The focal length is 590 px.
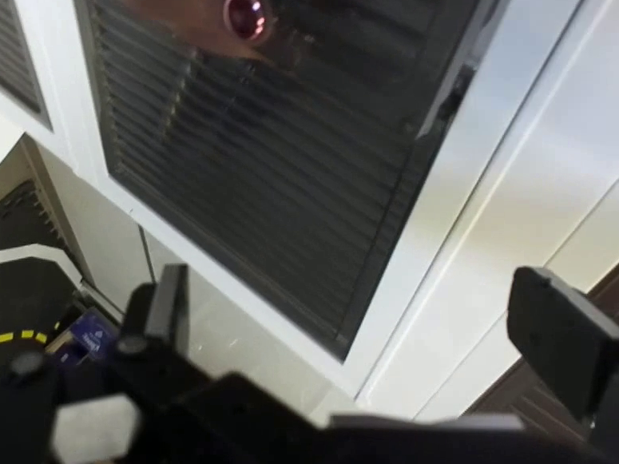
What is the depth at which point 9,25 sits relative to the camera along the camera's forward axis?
1.187ft

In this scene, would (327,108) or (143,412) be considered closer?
(143,412)

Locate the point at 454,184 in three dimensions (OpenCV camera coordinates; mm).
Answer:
(50, -17, 214)

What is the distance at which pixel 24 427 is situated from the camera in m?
0.087

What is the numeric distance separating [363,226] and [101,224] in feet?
4.778

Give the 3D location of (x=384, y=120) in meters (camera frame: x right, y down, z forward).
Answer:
(0.027, -0.040, 0.217)

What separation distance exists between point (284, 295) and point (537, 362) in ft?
0.674

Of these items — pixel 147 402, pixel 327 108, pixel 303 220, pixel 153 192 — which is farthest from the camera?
pixel 153 192

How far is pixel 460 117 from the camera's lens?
195 millimetres

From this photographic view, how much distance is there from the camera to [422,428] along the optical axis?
10.0cm

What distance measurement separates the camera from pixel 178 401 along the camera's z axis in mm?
93

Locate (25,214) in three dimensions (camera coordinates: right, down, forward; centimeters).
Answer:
(-90.0, -5.5, 177.0)

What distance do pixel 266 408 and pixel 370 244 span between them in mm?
182

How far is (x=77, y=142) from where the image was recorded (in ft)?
1.321

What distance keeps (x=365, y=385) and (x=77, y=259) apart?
1.869m

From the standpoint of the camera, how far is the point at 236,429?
8.6 cm

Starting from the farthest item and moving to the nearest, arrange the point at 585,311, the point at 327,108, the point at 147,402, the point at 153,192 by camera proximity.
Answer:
1. the point at 153,192
2. the point at 327,108
3. the point at 585,311
4. the point at 147,402

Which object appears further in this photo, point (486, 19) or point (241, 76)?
point (241, 76)

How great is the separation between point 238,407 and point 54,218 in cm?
195.8

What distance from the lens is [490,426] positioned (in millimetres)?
103

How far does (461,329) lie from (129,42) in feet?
0.689

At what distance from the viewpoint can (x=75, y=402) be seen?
0.337 ft

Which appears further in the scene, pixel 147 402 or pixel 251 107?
pixel 251 107
